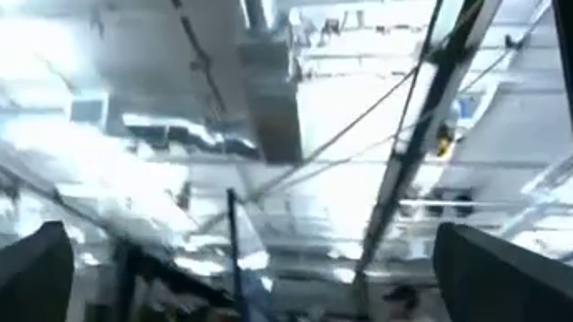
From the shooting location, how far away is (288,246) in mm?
3895

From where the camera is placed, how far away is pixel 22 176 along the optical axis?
9.998ft

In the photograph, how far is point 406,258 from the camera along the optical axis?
4043 millimetres

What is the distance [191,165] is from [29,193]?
44.97 inches

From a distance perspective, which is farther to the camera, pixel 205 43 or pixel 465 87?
pixel 465 87

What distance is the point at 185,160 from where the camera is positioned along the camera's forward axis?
289.1cm

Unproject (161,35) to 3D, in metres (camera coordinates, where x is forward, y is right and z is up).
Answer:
(1.936, -0.462, 0.463)

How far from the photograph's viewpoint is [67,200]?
3.327m

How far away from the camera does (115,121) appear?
253.6 cm

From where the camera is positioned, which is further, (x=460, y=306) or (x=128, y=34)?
(x=128, y=34)

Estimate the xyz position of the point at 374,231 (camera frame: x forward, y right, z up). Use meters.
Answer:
(3.664, 0.559, -0.463)

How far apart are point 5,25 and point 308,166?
1.641m

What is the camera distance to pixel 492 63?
221.3 centimetres

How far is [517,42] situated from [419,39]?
1.272 ft

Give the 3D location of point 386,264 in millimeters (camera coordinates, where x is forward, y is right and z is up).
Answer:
(4007, 693, -743)

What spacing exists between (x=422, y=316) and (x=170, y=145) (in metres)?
2.014

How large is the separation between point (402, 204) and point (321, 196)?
0.519m

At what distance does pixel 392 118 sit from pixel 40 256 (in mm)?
2449

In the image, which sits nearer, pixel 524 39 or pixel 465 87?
pixel 524 39

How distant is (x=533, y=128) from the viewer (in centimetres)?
266.8

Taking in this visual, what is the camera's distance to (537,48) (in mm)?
2136

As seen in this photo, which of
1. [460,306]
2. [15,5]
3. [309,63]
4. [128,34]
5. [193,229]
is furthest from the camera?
[193,229]

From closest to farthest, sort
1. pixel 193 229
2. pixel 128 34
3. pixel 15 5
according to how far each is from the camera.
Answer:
pixel 15 5
pixel 128 34
pixel 193 229
